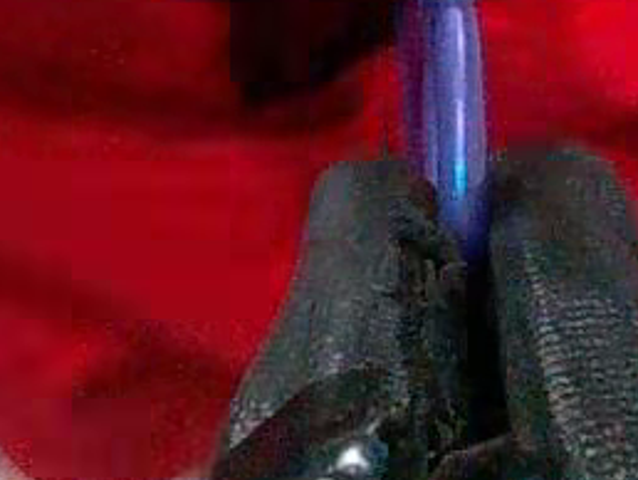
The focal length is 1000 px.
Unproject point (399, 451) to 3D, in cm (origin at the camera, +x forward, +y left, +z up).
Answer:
(6.0, -0.5, -1.2)

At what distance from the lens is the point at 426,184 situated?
3.35 inches

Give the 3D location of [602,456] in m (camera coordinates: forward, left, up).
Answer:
(0.057, -0.016, -0.012)

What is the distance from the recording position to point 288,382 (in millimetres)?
66

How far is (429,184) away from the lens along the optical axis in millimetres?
86

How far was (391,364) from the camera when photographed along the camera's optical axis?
6.4 cm

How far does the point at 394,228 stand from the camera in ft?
0.251

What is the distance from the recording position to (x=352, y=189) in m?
0.084

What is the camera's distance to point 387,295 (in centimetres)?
7.0

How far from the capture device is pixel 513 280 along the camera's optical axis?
0.071m

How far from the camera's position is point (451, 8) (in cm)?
9.4
